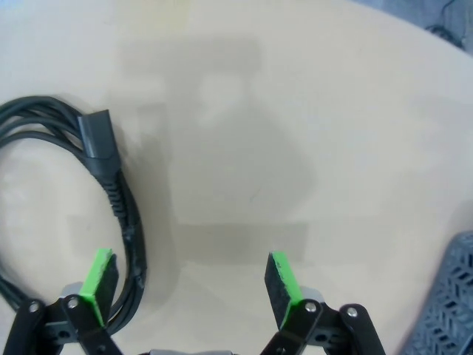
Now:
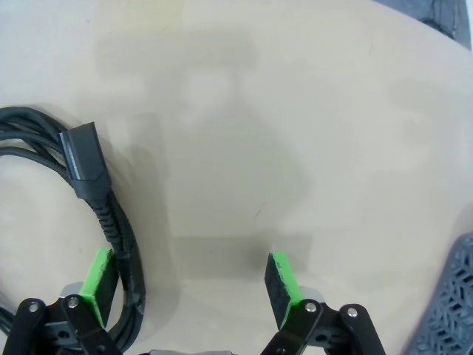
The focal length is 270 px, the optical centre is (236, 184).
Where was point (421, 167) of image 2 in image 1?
[413, 162]
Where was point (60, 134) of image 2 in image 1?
[78, 118]
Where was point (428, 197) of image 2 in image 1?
[420, 192]
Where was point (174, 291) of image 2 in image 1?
[174, 269]
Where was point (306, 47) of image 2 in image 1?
[299, 48]
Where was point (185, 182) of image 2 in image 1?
[187, 166]
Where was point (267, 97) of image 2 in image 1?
[262, 92]
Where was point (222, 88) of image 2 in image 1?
[222, 83]
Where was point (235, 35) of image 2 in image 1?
[234, 37]
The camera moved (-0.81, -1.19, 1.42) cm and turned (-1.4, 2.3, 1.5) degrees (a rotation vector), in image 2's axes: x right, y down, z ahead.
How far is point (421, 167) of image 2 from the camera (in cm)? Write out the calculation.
Same point in image 1: (413, 162)
Lens distortion: too large to triangulate
Estimated depth: about 15.9 cm
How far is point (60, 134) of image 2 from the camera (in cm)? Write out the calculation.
Same point in image 1: (78, 118)
Lens distortion: too large to triangulate
Estimated depth: about 9.6 cm
